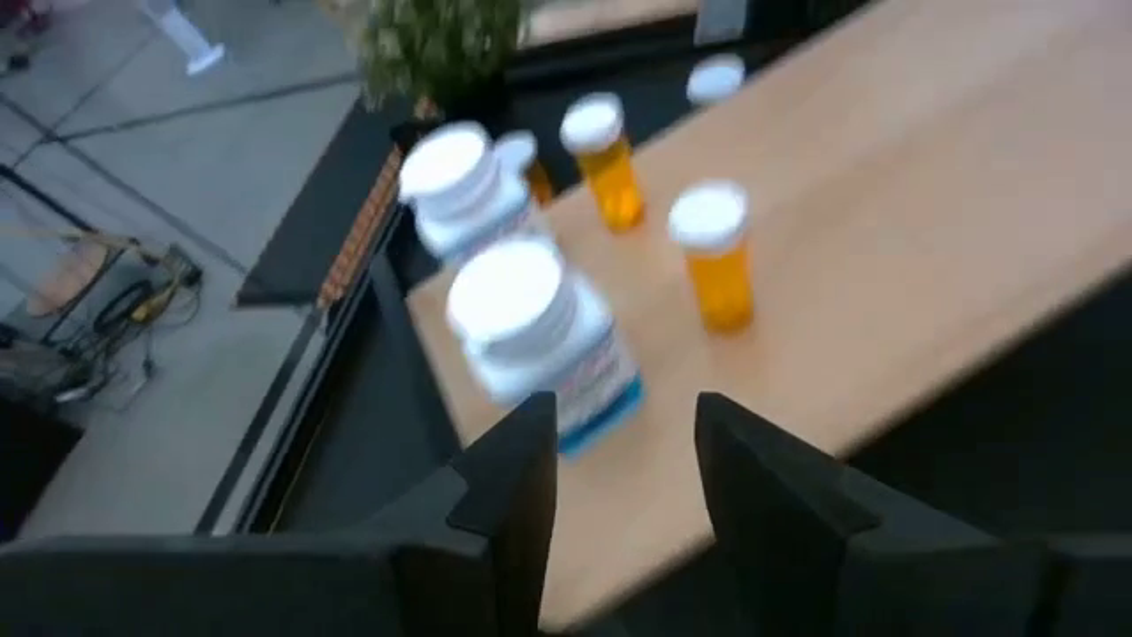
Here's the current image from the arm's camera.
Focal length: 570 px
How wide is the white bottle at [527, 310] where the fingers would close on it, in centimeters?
Approximately 4.7 cm.
